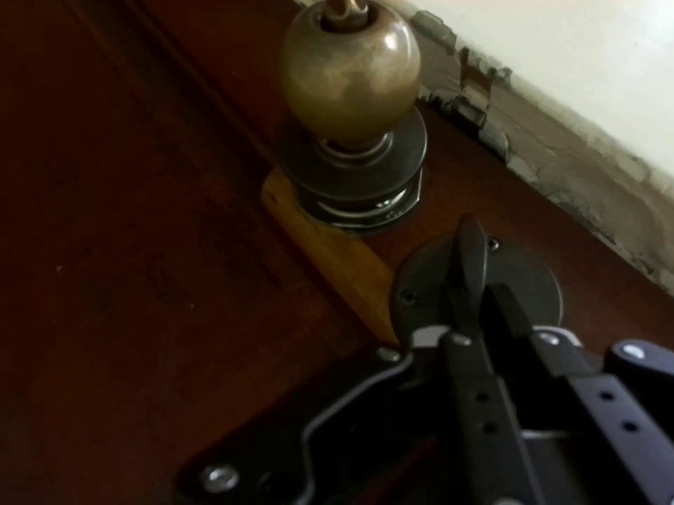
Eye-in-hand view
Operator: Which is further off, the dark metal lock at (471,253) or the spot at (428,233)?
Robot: the spot at (428,233)
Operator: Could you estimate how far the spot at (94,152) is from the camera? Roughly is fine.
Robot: 322 mm
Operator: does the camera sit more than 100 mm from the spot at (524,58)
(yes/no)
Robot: yes
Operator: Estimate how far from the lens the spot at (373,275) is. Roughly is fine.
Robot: 224 mm
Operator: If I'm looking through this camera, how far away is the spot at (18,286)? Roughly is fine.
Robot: 273 mm
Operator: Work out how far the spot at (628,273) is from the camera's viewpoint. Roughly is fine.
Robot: 198 mm
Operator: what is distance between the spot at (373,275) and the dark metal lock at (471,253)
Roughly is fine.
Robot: 60 mm
